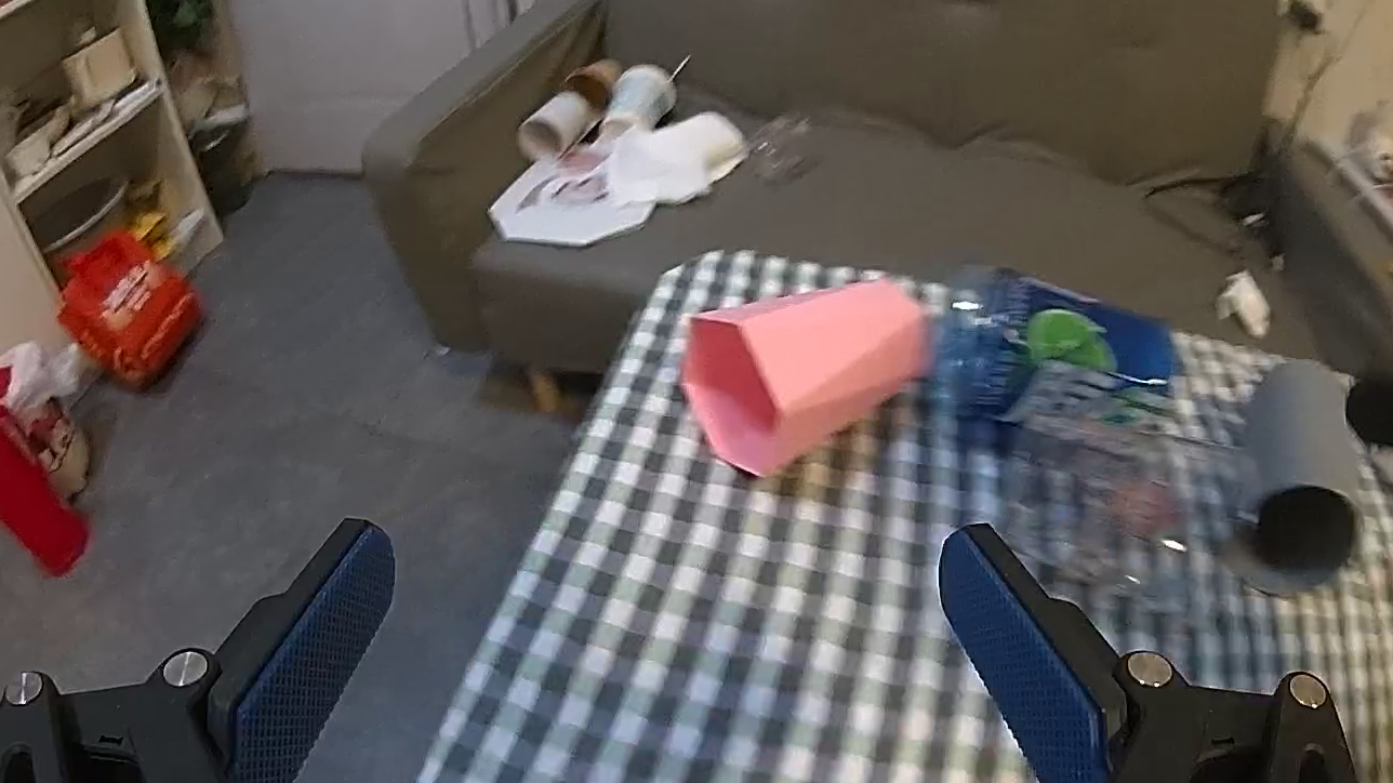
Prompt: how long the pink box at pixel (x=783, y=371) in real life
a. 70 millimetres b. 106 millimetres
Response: b

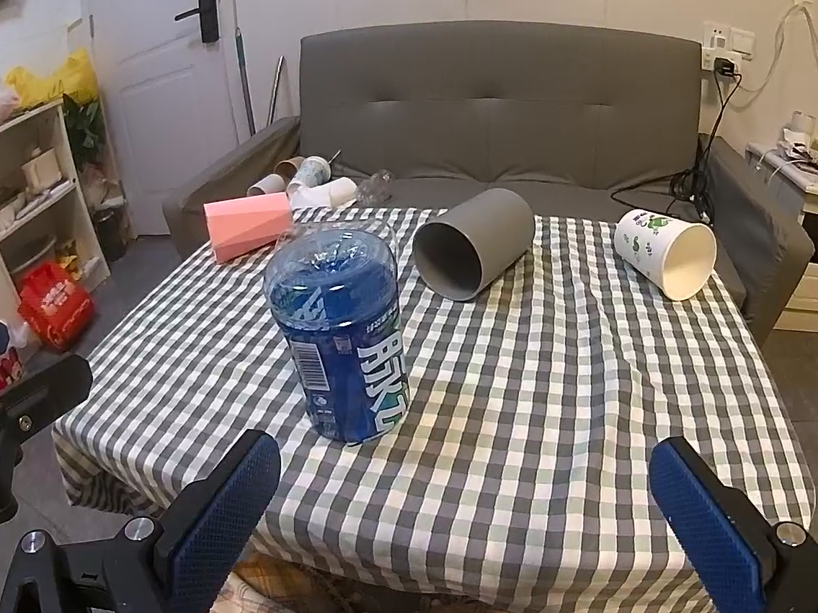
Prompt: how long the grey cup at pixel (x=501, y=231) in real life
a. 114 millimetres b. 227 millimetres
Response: a

